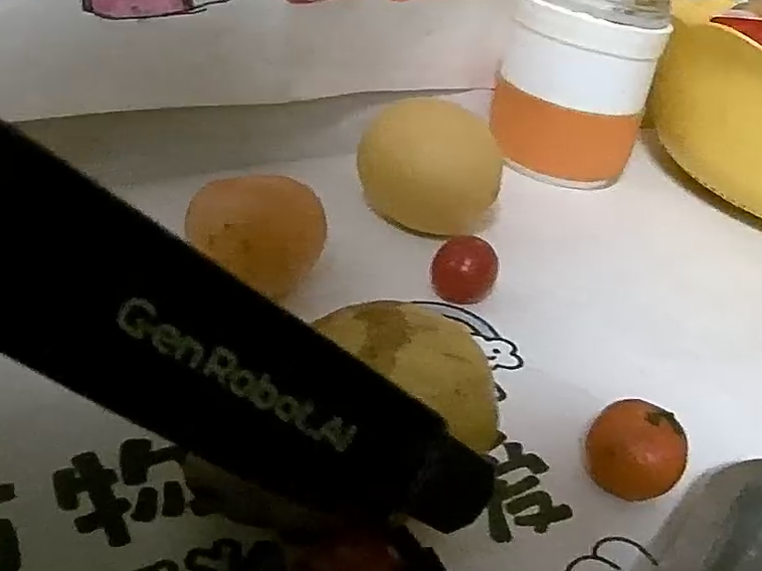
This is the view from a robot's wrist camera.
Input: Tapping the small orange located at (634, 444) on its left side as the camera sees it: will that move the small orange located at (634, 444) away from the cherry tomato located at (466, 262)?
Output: yes
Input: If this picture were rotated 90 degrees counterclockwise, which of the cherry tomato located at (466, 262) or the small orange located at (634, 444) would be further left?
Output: the cherry tomato
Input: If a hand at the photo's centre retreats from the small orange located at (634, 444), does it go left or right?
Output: left
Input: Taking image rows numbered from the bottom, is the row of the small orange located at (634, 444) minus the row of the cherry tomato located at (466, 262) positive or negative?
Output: negative
